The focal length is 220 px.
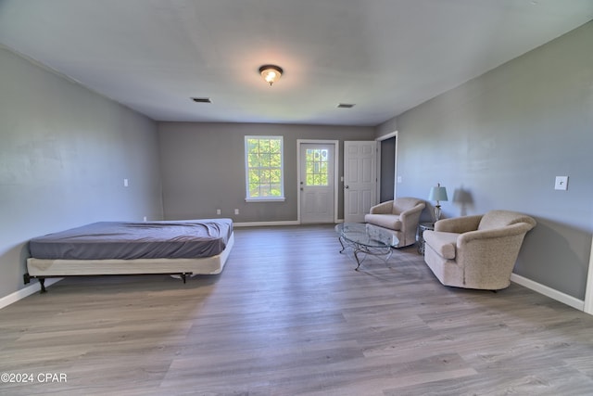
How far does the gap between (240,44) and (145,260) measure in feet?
7.69

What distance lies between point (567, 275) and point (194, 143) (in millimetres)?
5906

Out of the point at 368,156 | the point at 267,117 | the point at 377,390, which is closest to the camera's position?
the point at 377,390

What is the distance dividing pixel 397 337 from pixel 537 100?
2649 mm

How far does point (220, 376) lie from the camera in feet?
4.34

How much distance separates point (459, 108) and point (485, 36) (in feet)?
4.23

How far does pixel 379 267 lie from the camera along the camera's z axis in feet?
9.37

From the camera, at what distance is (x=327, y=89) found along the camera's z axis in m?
3.11

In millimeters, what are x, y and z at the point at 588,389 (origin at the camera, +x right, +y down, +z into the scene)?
(1608, 1055, 1225)

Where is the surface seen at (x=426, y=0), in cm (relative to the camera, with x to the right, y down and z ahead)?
(91, -137, 155)

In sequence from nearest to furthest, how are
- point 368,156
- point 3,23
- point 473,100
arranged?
point 3,23 < point 473,100 < point 368,156

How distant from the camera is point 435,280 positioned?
249cm

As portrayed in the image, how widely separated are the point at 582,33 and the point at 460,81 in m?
1.08

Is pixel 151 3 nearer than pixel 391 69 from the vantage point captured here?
Yes

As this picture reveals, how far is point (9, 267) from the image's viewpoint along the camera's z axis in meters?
2.07

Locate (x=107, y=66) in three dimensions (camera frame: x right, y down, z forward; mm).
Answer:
(-2043, -1425, 2412)

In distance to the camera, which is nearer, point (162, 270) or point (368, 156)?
point (162, 270)

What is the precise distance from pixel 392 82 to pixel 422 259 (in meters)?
2.43

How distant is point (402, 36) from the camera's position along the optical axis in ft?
6.36

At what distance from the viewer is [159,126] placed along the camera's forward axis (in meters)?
4.84

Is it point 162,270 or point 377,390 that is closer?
point 377,390

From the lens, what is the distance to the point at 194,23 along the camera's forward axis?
176 centimetres

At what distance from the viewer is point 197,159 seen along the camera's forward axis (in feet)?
16.4
